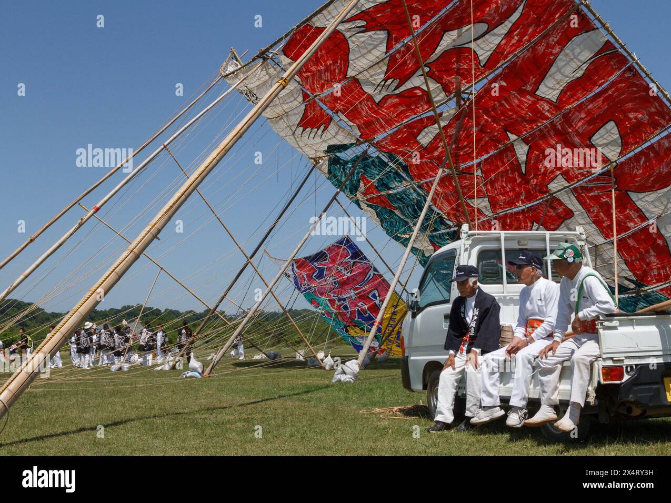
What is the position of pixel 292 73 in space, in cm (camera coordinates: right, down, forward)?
(-75, -313, 1105)

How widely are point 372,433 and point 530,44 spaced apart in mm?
13405

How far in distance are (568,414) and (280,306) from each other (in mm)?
12955

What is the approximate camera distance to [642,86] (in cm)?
1720

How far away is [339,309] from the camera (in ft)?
78.6

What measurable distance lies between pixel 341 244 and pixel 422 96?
7.06 meters

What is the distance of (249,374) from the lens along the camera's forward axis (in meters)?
18.5

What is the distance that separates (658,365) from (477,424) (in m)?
2.32

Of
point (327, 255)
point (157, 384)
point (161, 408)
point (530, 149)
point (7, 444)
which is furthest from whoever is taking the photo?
point (327, 255)

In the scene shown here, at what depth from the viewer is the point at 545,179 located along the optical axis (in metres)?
20.5

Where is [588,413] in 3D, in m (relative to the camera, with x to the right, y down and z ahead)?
(2.51, 1.60, 6.20)

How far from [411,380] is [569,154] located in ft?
42.0

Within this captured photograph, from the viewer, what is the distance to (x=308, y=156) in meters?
20.9

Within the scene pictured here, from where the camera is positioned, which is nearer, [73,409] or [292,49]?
[73,409]

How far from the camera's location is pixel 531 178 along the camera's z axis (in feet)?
67.7

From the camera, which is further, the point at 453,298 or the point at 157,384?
the point at 157,384

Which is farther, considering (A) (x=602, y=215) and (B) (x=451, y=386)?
(A) (x=602, y=215)

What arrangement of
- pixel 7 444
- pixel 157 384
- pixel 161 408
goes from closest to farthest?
pixel 7 444 < pixel 161 408 < pixel 157 384

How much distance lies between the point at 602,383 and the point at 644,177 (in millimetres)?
15499

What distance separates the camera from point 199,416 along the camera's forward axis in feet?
31.5

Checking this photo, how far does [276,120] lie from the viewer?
2032 centimetres

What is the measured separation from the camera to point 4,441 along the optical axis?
303 inches

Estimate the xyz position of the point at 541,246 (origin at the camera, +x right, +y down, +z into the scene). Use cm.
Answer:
(282, -7, 857)
